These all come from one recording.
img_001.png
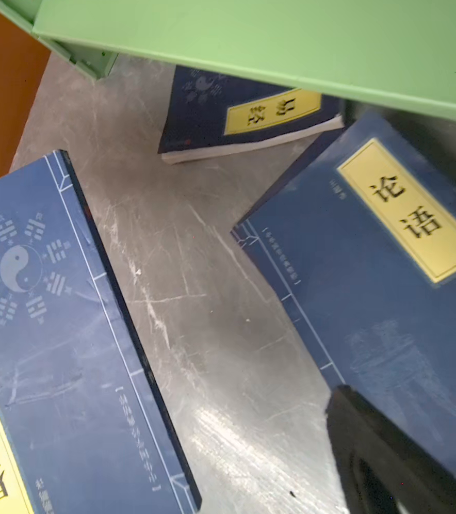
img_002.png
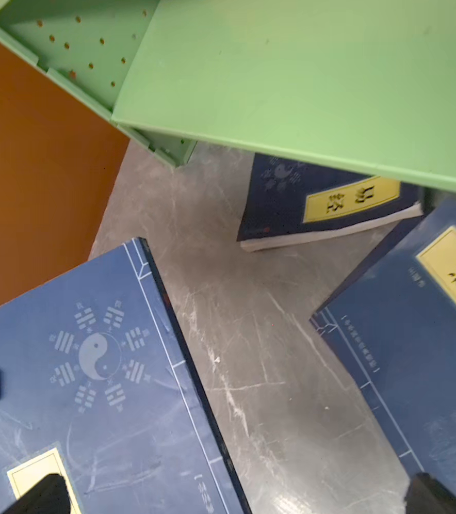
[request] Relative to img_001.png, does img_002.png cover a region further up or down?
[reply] Up
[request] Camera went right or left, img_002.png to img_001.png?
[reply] Right
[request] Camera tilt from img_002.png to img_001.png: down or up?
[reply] Down
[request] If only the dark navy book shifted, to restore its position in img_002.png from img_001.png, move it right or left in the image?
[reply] Right
